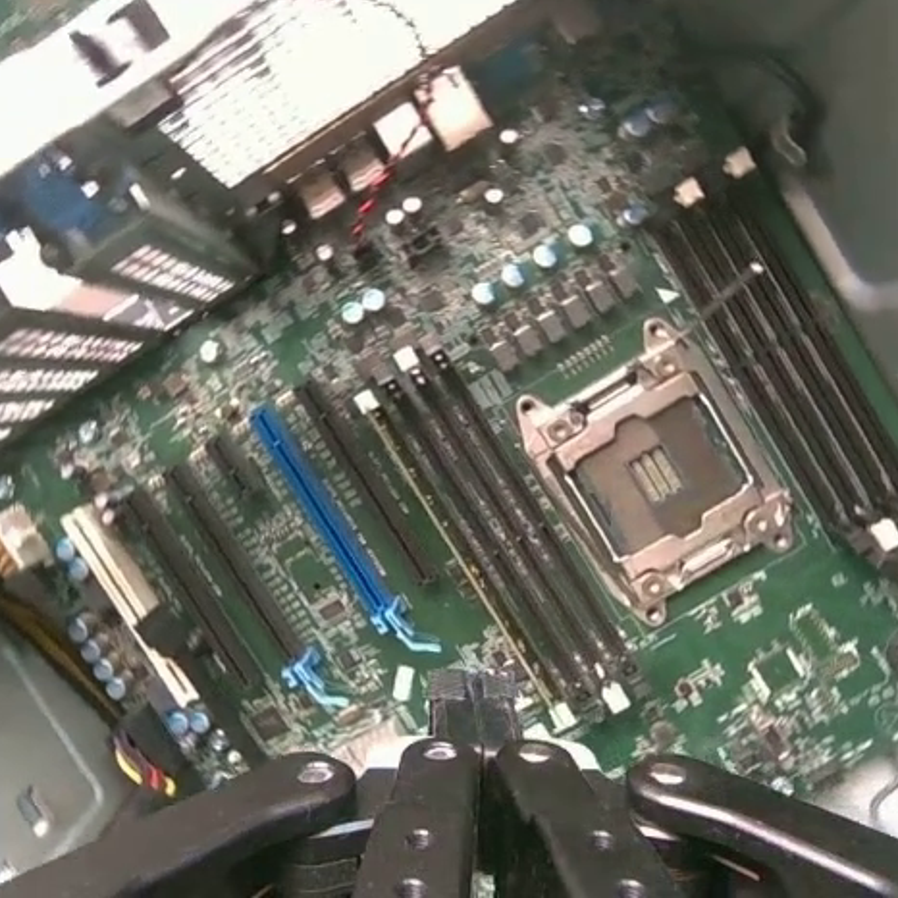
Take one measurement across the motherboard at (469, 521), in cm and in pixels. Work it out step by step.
Real size ≈ 30.8 cm
Edges: (151, 702), (841, 310)
Size in pixels = √((841 − 151)² + (702 − 310)²) = 794 px
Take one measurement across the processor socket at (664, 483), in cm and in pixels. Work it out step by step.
Real size ≈ 8.3 cm
Edges: (603, 381), (715, 569)
Size in pixels = √((715 − 603)² + (569 − 381)²) = 219 px
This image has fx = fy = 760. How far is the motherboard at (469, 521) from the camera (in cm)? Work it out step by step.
Depth = focal length × real size ÷ size in pixels = 760 × 30.8 ÷ 794 = 29.5 cm
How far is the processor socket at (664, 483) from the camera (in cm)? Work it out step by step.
Depth = focal length × real size ÷ size in pixels = 760 × 8.3 ÷ 219 = 28.8 cm
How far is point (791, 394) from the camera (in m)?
0.282
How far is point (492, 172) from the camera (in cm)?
28.4
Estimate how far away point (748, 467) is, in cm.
28.6
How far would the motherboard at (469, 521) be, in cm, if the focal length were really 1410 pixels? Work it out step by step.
Depth = focal length × real size ÷ size in pixels = 1410 × 30.8 ÷ 794 = 54.7 cm
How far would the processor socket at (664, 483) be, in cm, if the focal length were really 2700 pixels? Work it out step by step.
Depth = focal length × real size ÷ size in pixels = 2700 × 8.3 ÷ 219 = 102.3 cm
